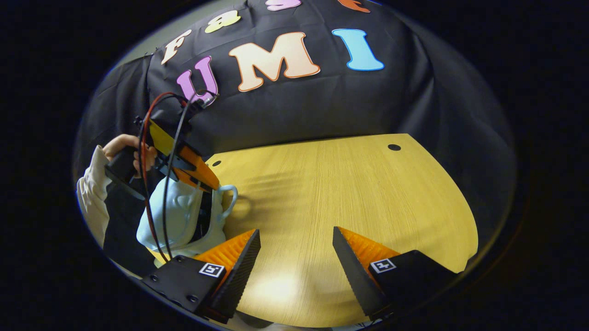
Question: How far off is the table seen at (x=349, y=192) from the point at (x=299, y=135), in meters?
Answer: 0.428m

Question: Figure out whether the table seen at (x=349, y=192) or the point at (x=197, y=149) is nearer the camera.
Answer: the table seen at (x=349, y=192)

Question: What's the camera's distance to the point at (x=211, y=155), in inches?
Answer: 34.9in

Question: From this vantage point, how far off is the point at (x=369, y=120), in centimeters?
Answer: 59.1cm

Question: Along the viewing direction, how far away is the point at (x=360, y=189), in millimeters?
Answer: 385mm

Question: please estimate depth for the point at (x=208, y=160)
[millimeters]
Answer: 821mm

